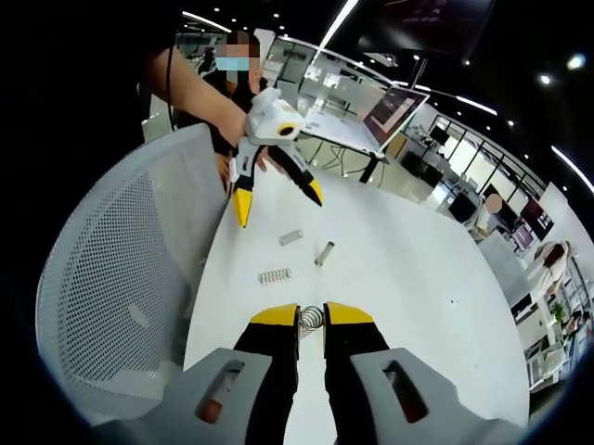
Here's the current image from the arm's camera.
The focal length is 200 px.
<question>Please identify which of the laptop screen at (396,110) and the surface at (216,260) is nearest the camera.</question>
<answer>The closer one is the surface at (216,260).</answer>
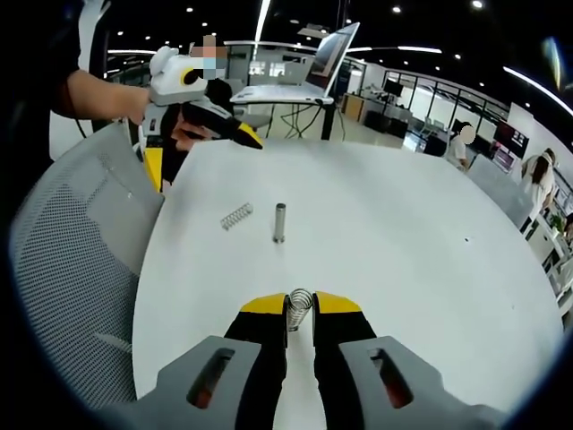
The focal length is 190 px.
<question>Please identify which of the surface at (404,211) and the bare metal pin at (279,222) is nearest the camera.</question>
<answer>The closer one is the bare metal pin at (279,222).</answer>
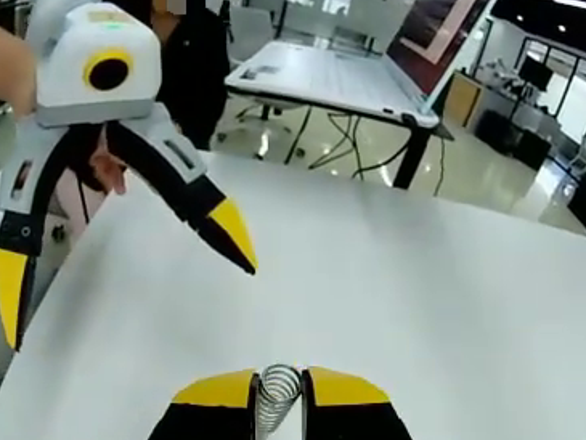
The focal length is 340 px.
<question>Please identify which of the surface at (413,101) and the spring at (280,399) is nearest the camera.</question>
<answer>The closer one is the spring at (280,399).</answer>
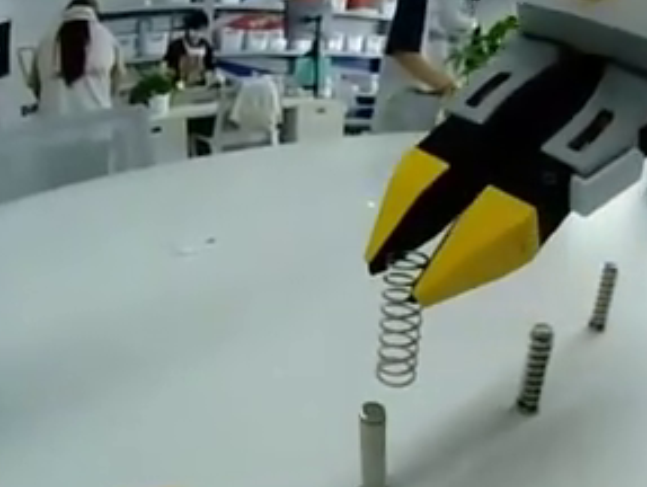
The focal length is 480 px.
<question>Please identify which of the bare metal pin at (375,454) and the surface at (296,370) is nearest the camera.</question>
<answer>The closer one is the bare metal pin at (375,454).</answer>
